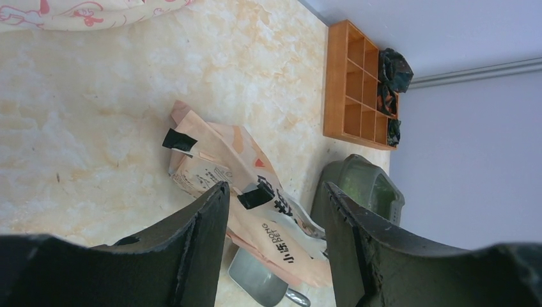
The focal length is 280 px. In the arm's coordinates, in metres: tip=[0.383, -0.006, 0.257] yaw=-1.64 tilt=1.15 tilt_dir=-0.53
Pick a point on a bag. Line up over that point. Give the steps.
Bag: pixel (217, 155)
Going straight down, the gripper lands at: (126, 181)
Gap right in the picture ≈ 0.035 m
Gap up in the picture ≈ 0.027 m
Picture right, in the arm's axes = (cos(yaw), sin(yaw)) = (cos(-1.64), sin(-1.64)) = (-0.069, -0.998)
Picture up, in the arm's axes = (-sin(yaw), cos(yaw)) = (0.998, -0.069)
Move = gap right × picture right + gap up × picture up = 0.035 × (-0.069, -0.998) + 0.027 × (0.998, -0.069) = (0.025, -0.037) m
New position = tip + move = (0.383, -0.006) + (0.025, -0.037) = (0.408, -0.043) m
Distance to move = √(0.025² + (-0.037)²) = 0.045 m
Lined up to begin with (within 0.02 m)? 0.045 ≥ 0.02, so no
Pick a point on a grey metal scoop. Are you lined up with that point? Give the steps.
Grey metal scoop: pixel (251, 275)
Going straight down, the gripper lands at: (126, 181)
Gap right in the picture ≈ 0.185 m
Gap up in the picture ≈ -0.148 m
Picture right, in the arm's axes = (cos(yaw), sin(yaw)) = (cos(-1.64), sin(-1.64)) = (-0.069, -0.998)
Picture up, in the arm's axes = (-sin(yaw), cos(yaw)) = (0.998, -0.069)
Move = gap right × picture right + gap up × picture up = 0.185 × (-0.069, -0.998) + (-0.148) × (0.998, -0.069) = (-0.160, -0.174) m
New position = tip + move = (0.383, -0.006) + (-0.160, -0.174) = (0.223, -0.180) m
Distance to move = √((-0.160)² + (-0.174)²) = 0.236 m
Lined up (within 0.02 m)? 0.236 ≥ 0.02, so no
